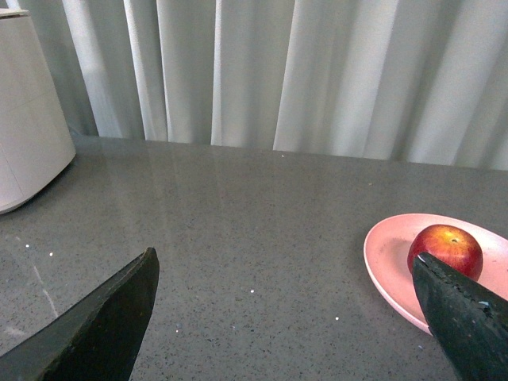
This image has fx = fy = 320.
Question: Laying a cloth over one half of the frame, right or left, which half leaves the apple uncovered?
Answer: Left

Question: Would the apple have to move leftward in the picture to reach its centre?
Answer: Yes

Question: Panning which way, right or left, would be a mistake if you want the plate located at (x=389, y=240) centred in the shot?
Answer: Left

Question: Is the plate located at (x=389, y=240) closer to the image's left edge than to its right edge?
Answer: No

